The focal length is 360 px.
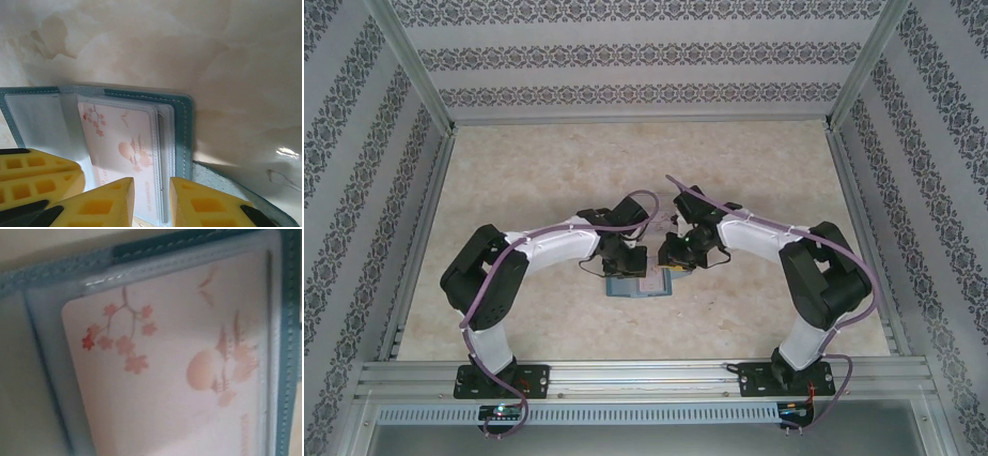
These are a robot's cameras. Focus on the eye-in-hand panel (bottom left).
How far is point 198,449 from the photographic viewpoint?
11.4cm

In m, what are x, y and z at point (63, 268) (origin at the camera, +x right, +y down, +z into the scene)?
(-0.021, -0.018, 0.087)

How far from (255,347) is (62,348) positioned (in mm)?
60

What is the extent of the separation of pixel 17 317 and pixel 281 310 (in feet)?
0.261

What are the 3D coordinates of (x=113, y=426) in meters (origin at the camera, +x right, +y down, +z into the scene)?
(-0.010, 0.024, 0.099)

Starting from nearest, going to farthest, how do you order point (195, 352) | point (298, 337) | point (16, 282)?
1. point (16, 282)
2. point (195, 352)
3. point (298, 337)

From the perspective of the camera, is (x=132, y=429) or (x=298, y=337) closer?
(x=132, y=429)

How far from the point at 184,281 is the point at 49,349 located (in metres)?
0.040

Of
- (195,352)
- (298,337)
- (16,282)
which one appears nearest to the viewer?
(16,282)

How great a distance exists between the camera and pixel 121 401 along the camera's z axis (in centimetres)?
9.8

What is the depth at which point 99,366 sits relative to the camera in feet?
0.306

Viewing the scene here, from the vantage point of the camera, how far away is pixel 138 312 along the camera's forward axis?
0.094 metres

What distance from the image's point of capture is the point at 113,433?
100mm

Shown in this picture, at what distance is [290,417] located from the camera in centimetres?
14.2

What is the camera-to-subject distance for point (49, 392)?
93 millimetres

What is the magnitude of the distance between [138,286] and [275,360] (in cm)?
5.5

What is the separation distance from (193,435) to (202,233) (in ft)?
0.193

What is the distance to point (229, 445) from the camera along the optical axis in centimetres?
12.0

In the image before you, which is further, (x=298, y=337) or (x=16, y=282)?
(x=298, y=337)

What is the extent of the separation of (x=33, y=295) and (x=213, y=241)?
5.0 centimetres

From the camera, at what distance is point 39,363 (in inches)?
3.53

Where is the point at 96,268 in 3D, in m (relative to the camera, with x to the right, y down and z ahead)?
(-0.014, -0.018, 0.089)
